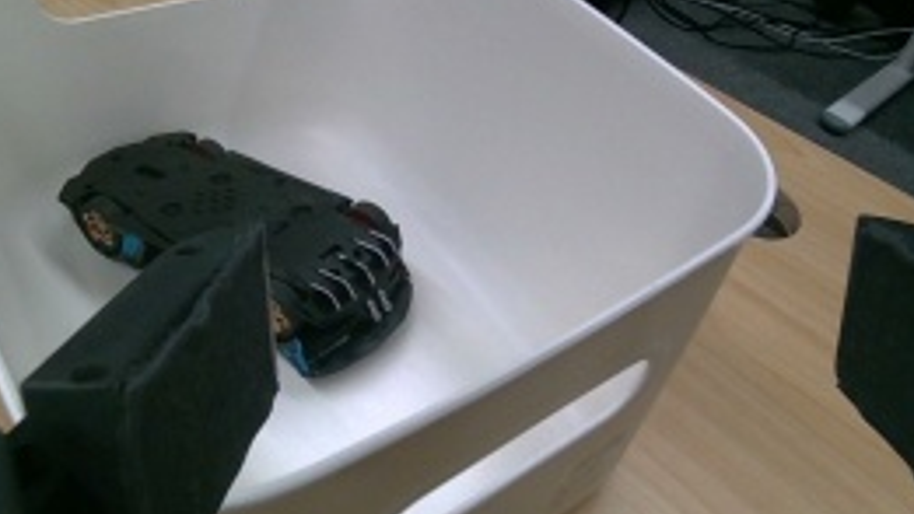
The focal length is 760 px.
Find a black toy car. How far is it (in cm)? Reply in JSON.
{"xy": [169, 187], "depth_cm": 30.7}
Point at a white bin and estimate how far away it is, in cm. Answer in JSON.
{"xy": [393, 64], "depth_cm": 33.7}
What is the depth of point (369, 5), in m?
0.333
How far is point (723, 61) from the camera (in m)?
1.698
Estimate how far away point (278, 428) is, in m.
0.281
